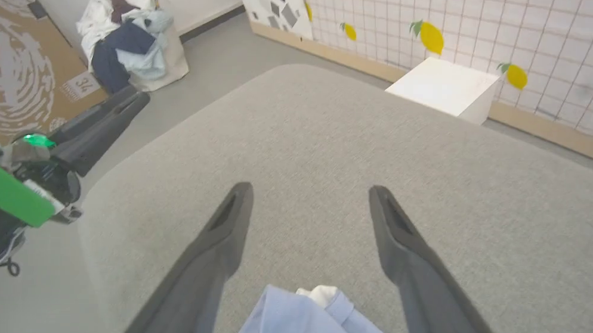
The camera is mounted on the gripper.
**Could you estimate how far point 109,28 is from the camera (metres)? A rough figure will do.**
about 1.42 meters

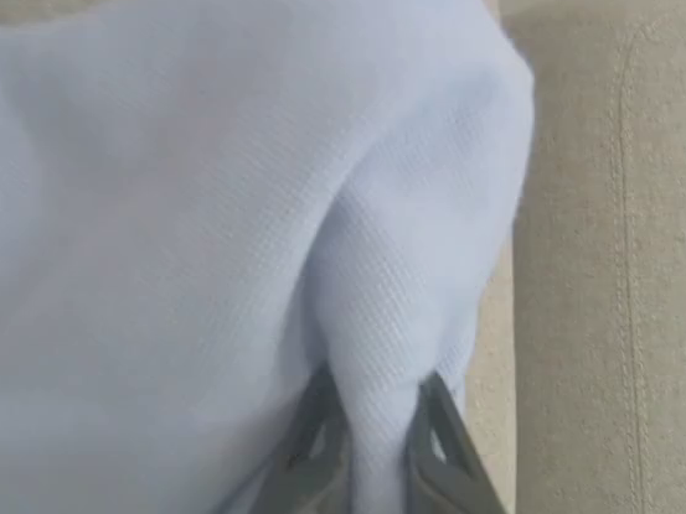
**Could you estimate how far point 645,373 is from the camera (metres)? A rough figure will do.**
about 0.31 meters

